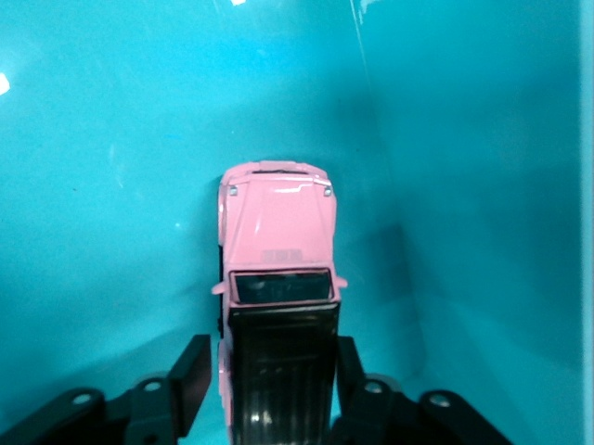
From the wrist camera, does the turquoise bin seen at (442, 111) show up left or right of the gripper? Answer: right
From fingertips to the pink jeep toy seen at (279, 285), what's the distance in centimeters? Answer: About 4.6 centimetres straight-line.
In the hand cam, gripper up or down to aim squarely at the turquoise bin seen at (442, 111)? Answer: Up from the camera's view.
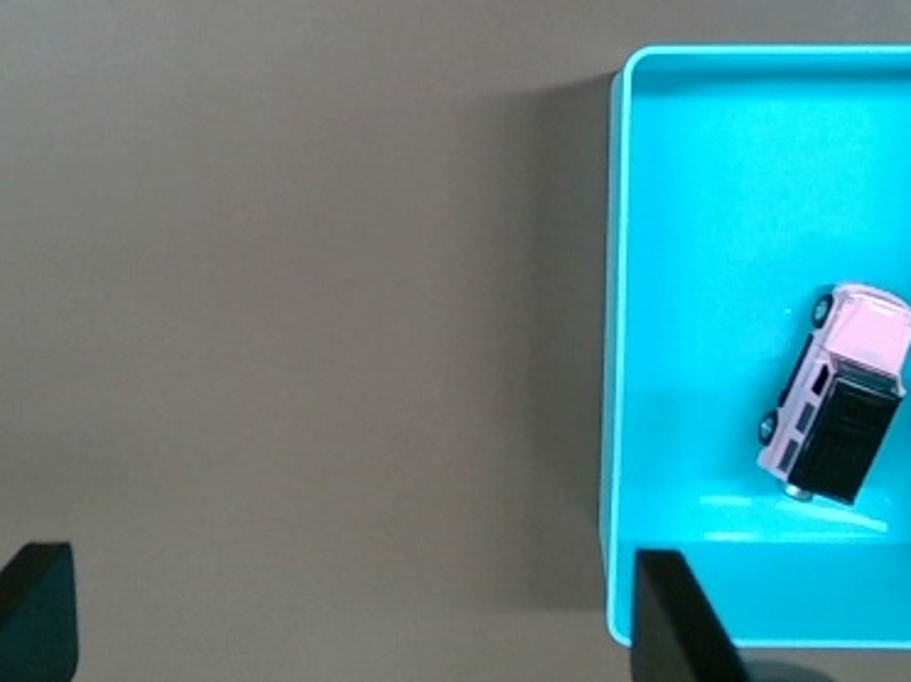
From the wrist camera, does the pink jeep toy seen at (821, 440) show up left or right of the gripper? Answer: right
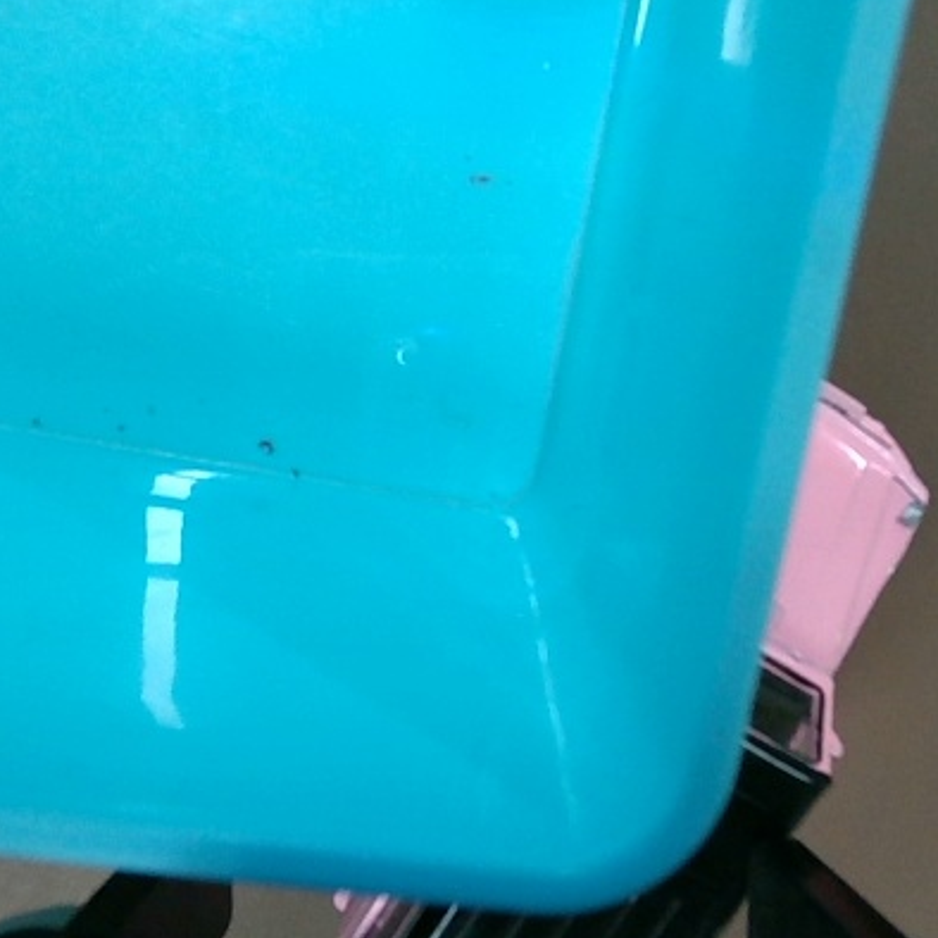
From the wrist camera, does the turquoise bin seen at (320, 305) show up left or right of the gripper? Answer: left
